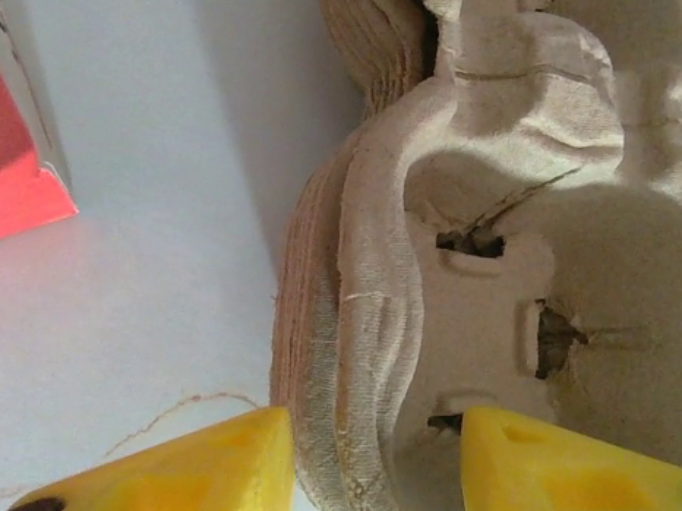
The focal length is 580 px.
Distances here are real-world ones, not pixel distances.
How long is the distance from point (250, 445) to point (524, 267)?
0.103 m

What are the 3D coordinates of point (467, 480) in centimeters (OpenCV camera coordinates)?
(2.0, 3.5, 9.0)

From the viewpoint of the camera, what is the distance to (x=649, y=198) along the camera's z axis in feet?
0.451

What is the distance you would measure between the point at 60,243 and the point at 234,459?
0.365ft

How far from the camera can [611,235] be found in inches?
5.66

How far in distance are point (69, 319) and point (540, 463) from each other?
13.3cm

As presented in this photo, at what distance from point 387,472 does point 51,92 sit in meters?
0.141

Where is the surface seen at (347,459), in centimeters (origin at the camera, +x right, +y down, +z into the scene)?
(0.1, 3.3, 9.5)

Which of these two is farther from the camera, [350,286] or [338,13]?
[338,13]

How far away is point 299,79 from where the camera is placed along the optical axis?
19.0 cm

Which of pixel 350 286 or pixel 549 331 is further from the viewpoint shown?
pixel 549 331

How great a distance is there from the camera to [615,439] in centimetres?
14.0

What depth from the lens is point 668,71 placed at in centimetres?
14.1

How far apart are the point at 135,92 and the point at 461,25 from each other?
0.340 ft

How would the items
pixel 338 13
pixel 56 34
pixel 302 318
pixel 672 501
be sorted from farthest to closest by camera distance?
pixel 56 34
pixel 338 13
pixel 302 318
pixel 672 501

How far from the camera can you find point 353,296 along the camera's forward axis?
0.323ft

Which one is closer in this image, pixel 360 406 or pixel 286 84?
pixel 360 406

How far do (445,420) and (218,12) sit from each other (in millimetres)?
143

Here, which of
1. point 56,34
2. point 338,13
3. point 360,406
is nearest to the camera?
point 360,406

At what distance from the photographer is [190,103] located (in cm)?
17.8

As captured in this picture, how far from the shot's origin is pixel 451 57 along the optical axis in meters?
0.113

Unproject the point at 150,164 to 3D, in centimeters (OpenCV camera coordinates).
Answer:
(-5.7, -2.7, 17.2)

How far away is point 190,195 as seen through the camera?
174 mm
